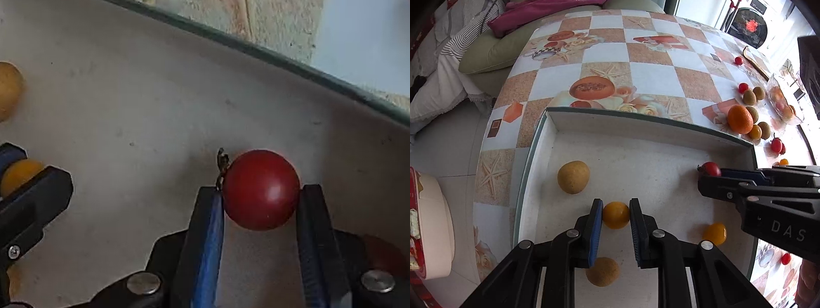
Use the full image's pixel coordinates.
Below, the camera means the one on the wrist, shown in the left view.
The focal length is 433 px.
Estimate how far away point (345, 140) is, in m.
0.13
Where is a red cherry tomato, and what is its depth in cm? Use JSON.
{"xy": [261, 190], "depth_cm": 11.3}
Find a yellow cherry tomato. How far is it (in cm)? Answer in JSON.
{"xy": [20, 174], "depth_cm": 14.3}
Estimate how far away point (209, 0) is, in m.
0.15
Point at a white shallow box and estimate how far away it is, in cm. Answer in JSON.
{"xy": [127, 42], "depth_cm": 15.4}
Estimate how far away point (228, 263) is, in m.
0.13
